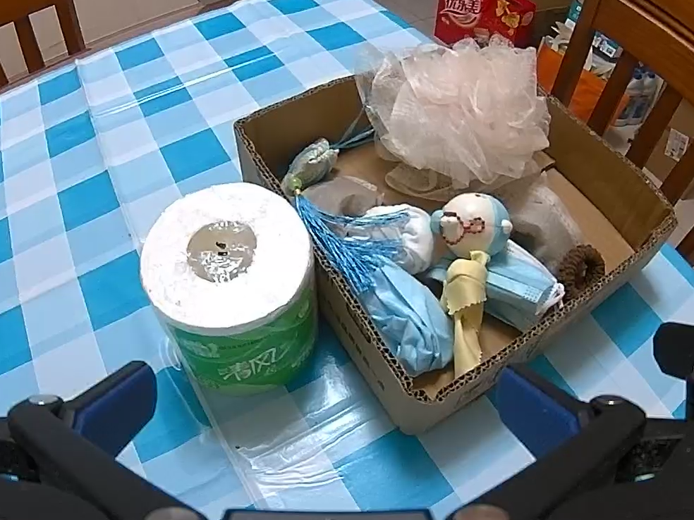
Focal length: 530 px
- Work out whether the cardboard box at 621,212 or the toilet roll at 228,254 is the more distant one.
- the cardboard box
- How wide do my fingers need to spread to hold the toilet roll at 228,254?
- 8.8 cm
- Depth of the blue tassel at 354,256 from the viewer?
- 33.6 cm
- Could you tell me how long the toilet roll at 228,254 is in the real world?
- 12.7 cm
